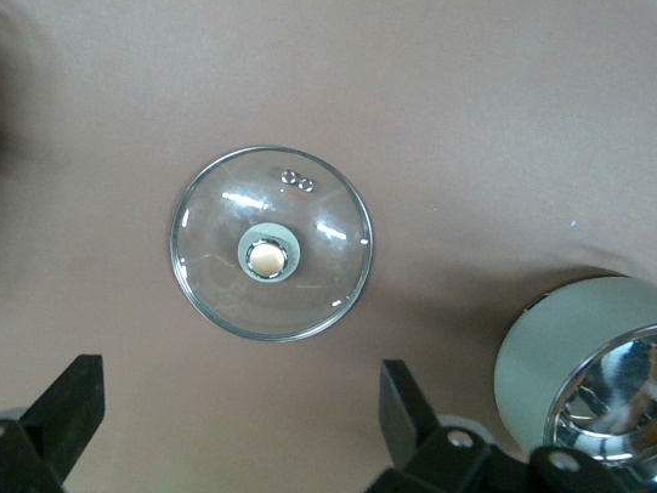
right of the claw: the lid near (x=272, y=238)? Yes
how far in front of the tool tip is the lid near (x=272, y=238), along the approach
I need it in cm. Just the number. 36.3
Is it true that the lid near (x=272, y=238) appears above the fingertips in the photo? Yes
